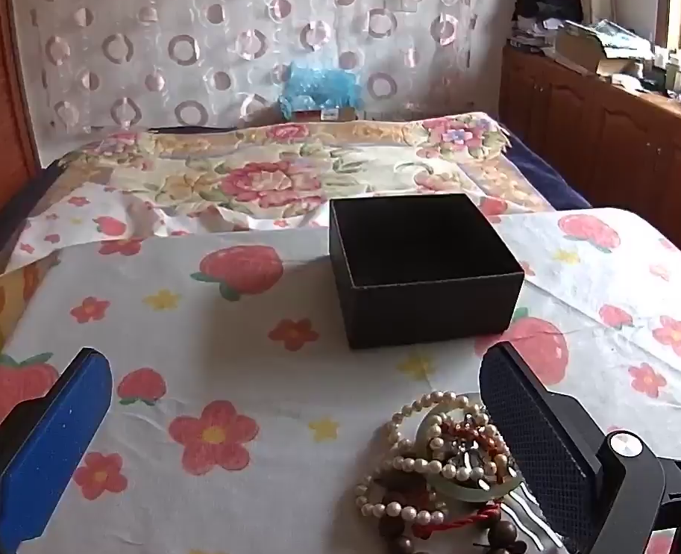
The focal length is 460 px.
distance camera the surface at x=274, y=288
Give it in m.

0.388 metres

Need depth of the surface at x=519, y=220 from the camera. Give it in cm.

48.7 centimetres

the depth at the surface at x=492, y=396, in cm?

10.5 centimetres

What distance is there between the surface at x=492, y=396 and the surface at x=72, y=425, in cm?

9.5 centimetres

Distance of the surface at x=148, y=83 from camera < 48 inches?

No

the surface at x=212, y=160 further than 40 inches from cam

Yes

